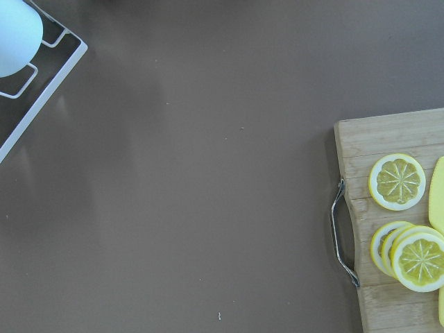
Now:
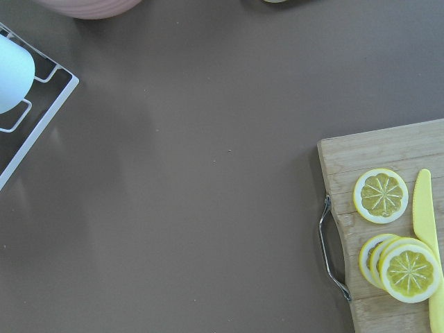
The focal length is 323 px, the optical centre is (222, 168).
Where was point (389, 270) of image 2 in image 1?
[401, 258]
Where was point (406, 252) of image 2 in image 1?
[420, 241]
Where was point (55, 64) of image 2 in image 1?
[63, 28]
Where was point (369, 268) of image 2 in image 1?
[380, 255]
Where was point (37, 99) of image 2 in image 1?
[44, 65]
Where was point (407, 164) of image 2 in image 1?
[427, 151]
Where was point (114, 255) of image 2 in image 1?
[119, 230]
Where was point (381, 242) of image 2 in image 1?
[395, 229]
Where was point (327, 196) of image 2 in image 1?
[341, 180]
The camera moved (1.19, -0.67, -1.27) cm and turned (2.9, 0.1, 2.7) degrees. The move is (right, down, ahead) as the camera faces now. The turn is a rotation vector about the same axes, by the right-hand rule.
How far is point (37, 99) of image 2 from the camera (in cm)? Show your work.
In image 1: (44, 65)
Lens distortion: small
Without the rotation = (44, 65) rotated by (-2.9, -0.1, -2.7) degrees = (42, 91)
Disparity in y = 91 − 99 = -8 px, too small to triangulate
Estimated depth ≈ 38.6 cm
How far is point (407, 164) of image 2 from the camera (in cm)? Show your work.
In image 1: (427, 151)
Lens distortion: small
Without the rotation = (427, 151) rotated by (-2.9, -0.1, -2.7) degrees = (425, 158)
Disparity in x = 425 − 407 = 18 px
Pixels from centre = 425 − 222 = 203 px
Depth = (focal length × move right − pixels from centre × move ahead) / disparity = (323 × 1.19 − 203 × (-1.27)) / 18 = (384.37 − (-257.81)) / 18 = 642.18 / 18 = 35.7 cm
